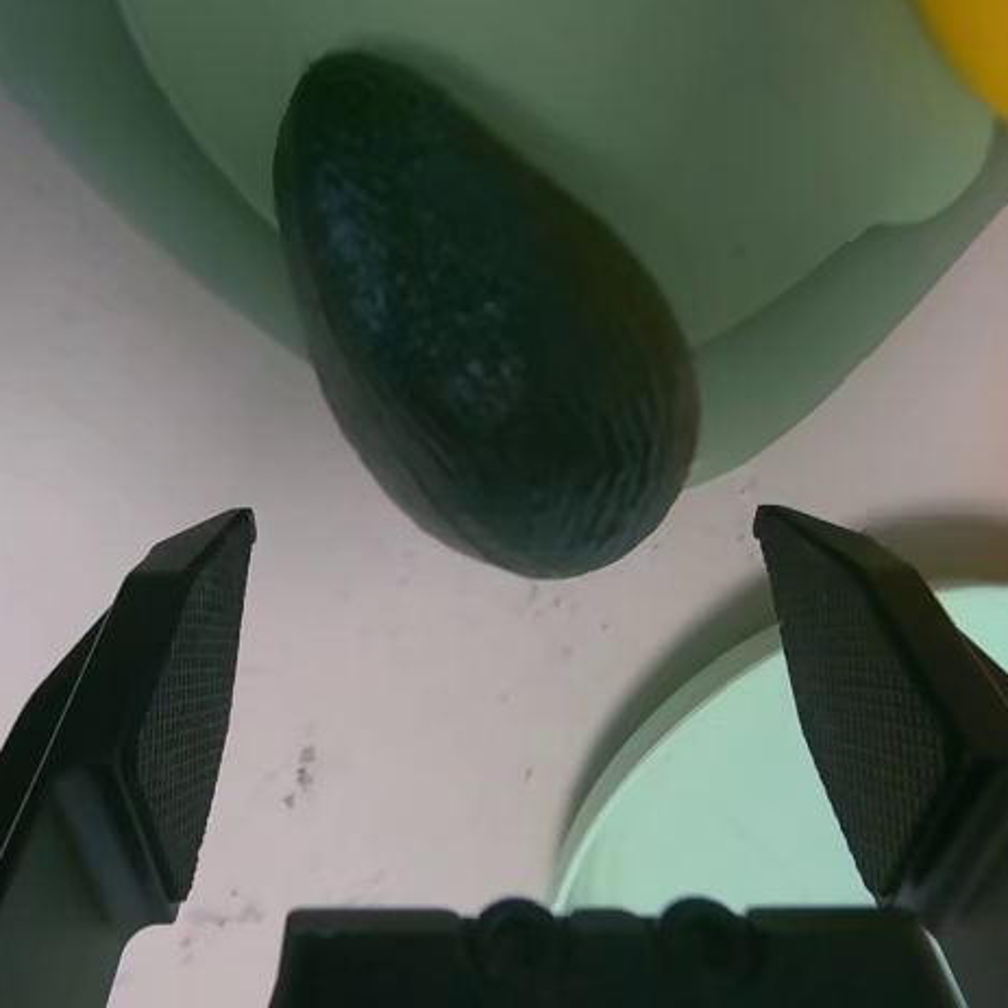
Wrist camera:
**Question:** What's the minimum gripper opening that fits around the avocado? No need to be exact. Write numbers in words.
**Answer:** six centimetres

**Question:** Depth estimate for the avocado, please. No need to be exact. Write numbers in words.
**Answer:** fourteen centimetres

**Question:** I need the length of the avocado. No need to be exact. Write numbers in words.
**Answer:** ten centimetres

